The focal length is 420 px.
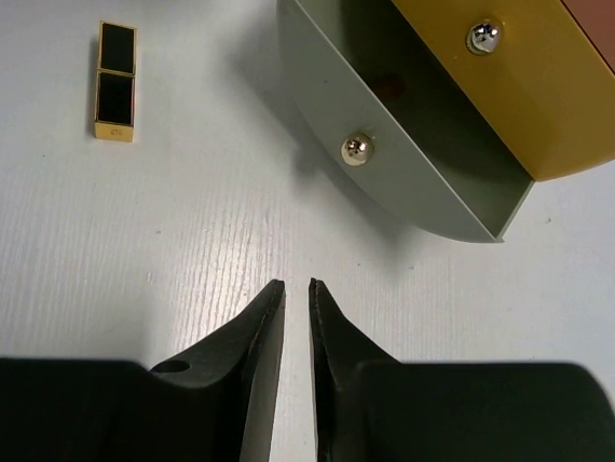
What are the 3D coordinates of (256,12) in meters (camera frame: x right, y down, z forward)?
(-0.043, -0.184, 0.360)

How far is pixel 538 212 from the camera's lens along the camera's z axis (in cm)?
45.0

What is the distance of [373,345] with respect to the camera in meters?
0.09

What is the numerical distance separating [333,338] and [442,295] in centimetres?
29.8

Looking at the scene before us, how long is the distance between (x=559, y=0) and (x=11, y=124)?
1.073 ft

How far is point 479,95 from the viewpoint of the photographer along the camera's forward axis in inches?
11.49

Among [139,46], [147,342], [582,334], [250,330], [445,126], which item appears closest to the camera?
[250,330]

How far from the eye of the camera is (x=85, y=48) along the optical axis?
0.960ft

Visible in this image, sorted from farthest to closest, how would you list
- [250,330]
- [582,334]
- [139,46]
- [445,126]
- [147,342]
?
[582,334] > [445,126] > [139,46] > [147,342] > [250,330]

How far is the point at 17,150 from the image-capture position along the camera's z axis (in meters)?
0.26

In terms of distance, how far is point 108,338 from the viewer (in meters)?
0.25

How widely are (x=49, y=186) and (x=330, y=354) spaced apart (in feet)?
0.81

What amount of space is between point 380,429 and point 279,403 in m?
0.28

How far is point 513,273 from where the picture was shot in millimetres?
410

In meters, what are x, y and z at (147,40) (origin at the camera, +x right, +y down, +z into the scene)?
(-0.117, -0.139, 0.313)

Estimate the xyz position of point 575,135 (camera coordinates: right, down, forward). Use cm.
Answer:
(17.3, -6.2, 26.9)

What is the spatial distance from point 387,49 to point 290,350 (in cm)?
24.5

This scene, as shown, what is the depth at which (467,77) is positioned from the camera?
28.9 cm

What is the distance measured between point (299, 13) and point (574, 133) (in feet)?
0.62

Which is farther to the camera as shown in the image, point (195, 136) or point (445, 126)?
point (445, 126)

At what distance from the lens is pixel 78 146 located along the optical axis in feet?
0.90

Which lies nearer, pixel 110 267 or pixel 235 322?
pixel 235 322

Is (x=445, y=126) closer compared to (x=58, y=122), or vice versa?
(x=58, y=122)
